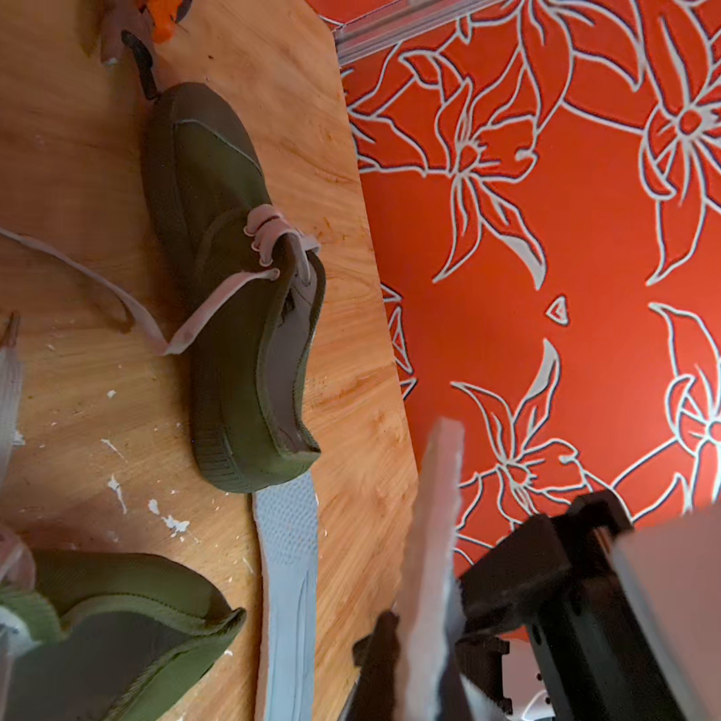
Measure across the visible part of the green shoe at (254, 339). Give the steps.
Physical size ≈ 25.6 cm
Endpoints: (208, 87), (281, 482)
Apparent size = √((281 − 208)² + (482 − 87)²) = 402 px
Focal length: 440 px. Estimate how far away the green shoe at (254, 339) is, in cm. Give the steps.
Depth = focal length × physical size / apparent size = 440 × 25.6 / 402 = 28.0 cm
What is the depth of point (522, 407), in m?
0.732
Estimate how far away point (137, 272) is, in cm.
27.2
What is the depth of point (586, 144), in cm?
63.4
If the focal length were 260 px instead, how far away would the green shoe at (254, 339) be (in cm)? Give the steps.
Depth = focal length × physical size / apparent size = 260 × 25.6 / 402 = 16.6 cm
